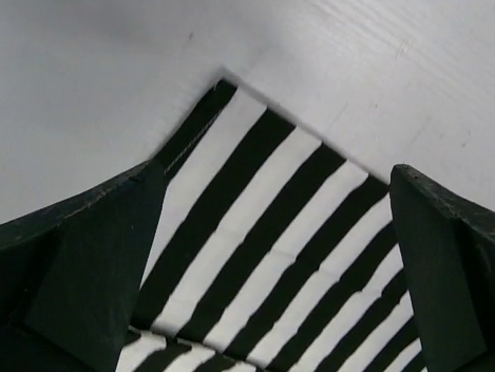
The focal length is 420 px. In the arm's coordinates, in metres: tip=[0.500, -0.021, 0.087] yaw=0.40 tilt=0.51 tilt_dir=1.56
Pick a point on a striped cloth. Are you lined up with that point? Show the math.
Striped cloth: at (274, 267)
Going straight down, the gripper lands at: (250, 103)
Error right in the picture ~ 0.011 m
Error up in the picture ~ -0.114 m
Picture right, in the arm's axes = (cos(yaw), sin(yaw)) = (cos(0.40), sin(0.40)) = (0.921, 0.389)
Picture up, in the arm's axes = (-sin(yaw), cos(yaw)) = (-0.389, 0.921)
Move = error right * picture right + error up * picture up = 0.011 * (0.921, 0.389) + (-0.114) * (-0.389, 0.921) = (0.054, -0.101) m
Goal = tip + move = (0.500, -0.021) + (0.054, -0.101) = (0.554, -0.122) m
Distance to move = sqrt(0.054**2 + (-0.101)**2) = 0.115 m
Lined up (within 0.02 m)? 0.115 >= 0.02, so no
